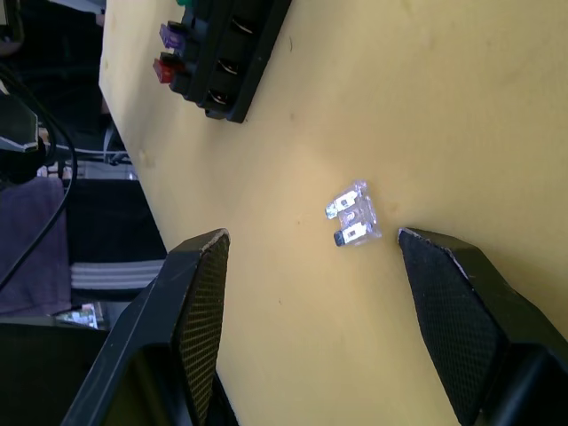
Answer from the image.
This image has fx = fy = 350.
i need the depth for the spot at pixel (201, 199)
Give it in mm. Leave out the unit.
201
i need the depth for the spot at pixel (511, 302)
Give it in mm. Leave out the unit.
63
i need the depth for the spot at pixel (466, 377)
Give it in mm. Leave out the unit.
68
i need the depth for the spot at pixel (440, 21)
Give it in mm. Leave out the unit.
88
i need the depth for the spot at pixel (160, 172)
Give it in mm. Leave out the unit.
268
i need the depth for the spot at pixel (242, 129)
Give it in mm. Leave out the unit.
166
